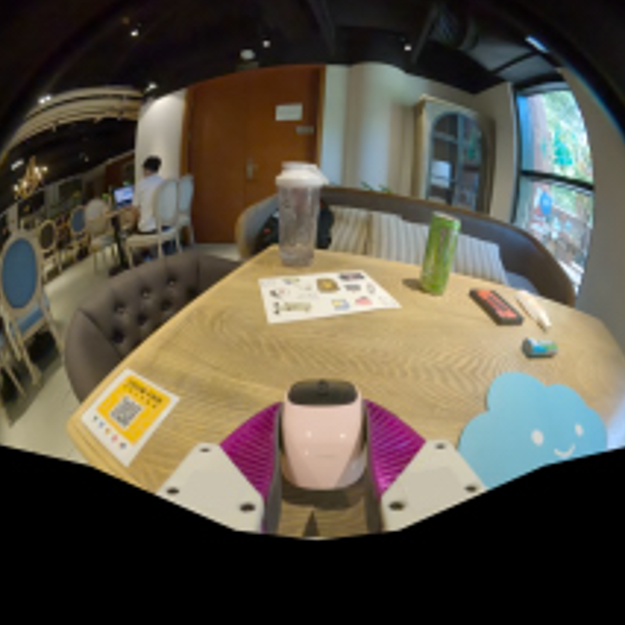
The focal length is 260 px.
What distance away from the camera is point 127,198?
2.32 meters

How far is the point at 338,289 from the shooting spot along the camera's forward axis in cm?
45.9

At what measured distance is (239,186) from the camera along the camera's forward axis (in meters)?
2.97

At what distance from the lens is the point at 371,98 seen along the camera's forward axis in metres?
2.10

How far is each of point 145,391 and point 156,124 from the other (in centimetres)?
422.9

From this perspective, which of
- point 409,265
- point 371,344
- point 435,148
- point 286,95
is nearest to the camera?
point 371,344

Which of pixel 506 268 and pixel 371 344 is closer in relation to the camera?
pixel 371 344

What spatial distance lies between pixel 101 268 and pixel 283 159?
9.084ft

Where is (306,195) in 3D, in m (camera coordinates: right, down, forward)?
(-0.012, -0.227, 0.462)

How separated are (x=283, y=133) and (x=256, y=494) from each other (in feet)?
11.19

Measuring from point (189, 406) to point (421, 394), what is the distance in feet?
0.79

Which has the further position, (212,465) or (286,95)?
(286,95)

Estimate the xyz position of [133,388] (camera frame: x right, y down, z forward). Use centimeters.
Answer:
(-20.6, 8.8, 23.1)

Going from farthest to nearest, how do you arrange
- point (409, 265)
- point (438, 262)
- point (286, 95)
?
point (286, 95) > point (409, 265) > point (438, 262)

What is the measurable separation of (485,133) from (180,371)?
3149 millimetres

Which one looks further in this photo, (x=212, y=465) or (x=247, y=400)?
(x=247, y=400)

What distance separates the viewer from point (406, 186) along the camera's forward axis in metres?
2.52

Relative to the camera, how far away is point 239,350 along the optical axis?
0.31 meters

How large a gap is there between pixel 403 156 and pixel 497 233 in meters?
1.73

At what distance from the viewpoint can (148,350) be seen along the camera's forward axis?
0.29 meters

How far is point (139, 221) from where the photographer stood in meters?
2.08

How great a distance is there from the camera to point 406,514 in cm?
5.5

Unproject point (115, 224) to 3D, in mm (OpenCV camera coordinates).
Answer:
(-2439, -1067, 2306)
